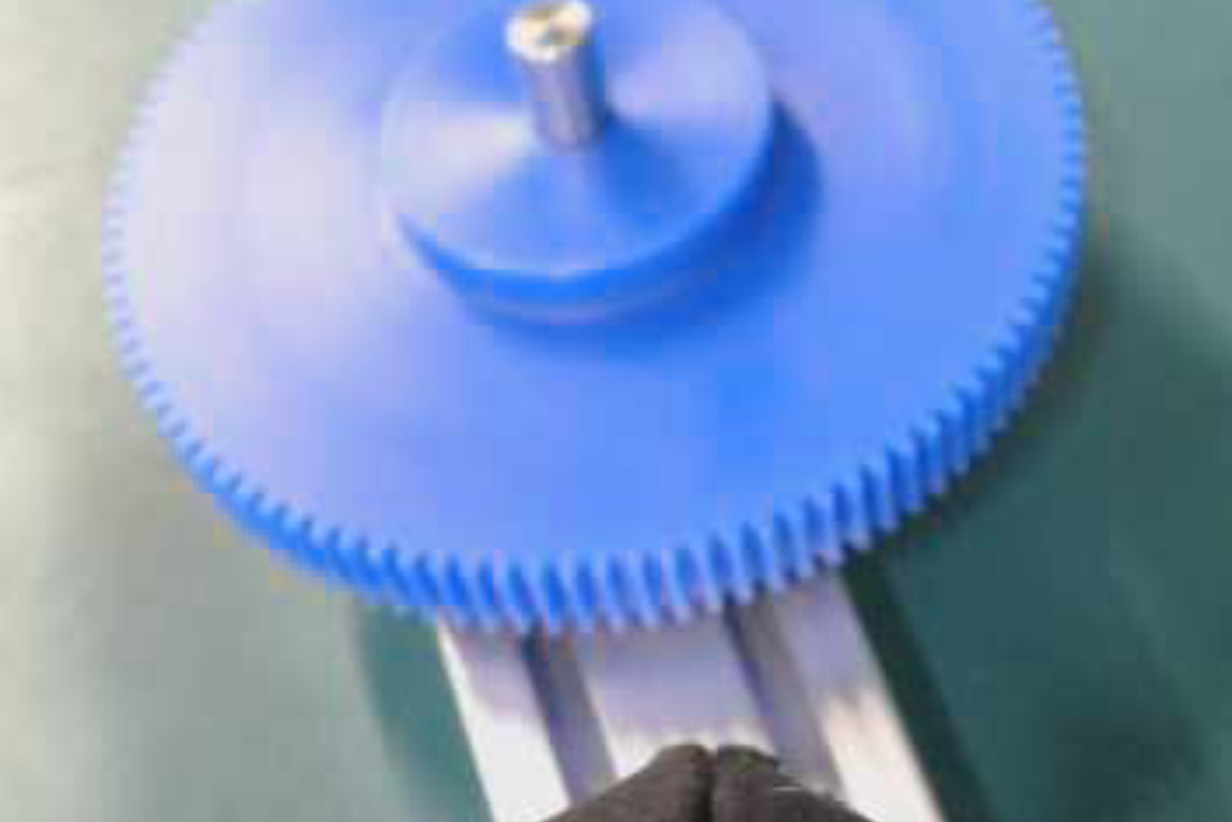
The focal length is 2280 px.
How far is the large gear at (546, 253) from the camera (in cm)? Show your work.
Physical span ≈ 14.5 cm
Edges: (106, 253), (1076, 253)
Span in the image = 1076 - 106 = 970 px
Distance = focal length * physical span / span in the image = 2280 * 14.5 / 970 = 34.1 cm
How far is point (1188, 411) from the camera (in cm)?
36.7
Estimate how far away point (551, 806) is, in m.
0.32
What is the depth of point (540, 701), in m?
0.33
